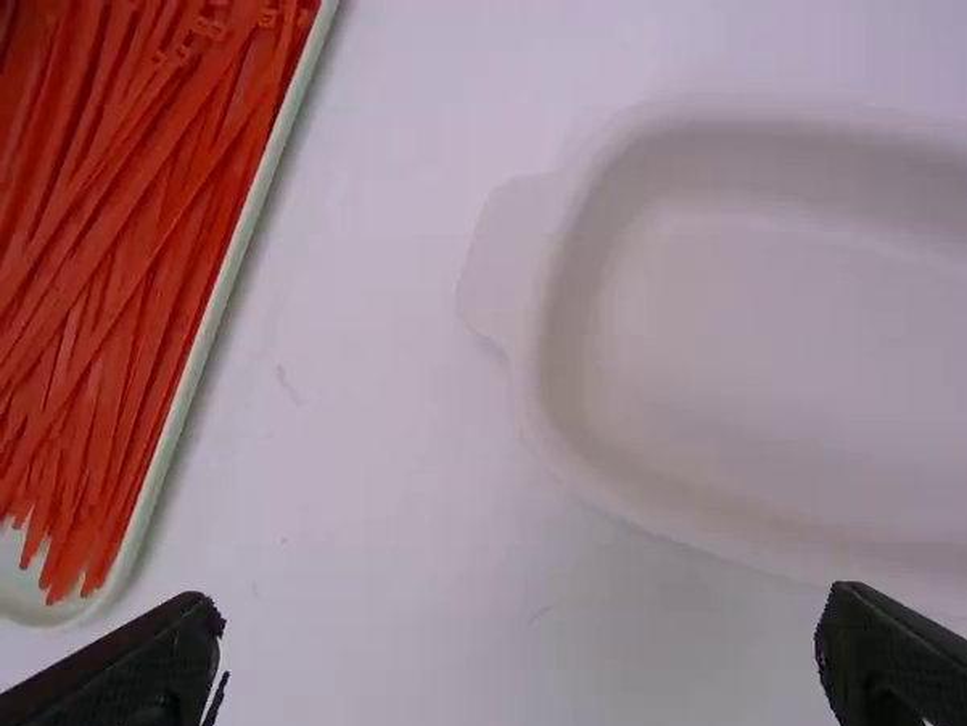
need to line the fingers up with the white shallow dish at 757,314, which way, left or right? -> Right.
In this picture, how far from the camera is the white shallow dish at 757,314, in inches? Round it. Don't use digits. -> Nine inches.
